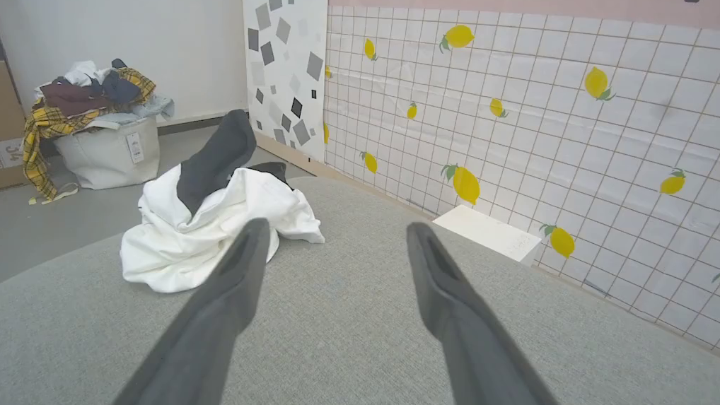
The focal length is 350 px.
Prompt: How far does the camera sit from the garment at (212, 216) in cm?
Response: 32.7 cm

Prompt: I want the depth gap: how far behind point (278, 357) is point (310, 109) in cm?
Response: 106.2 cm

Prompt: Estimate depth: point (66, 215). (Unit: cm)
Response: 114.2 cm

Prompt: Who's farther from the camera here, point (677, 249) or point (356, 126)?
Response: point (356, 126)

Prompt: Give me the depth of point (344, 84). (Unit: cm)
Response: 117.1 cm

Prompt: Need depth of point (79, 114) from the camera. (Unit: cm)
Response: 110.5 cm

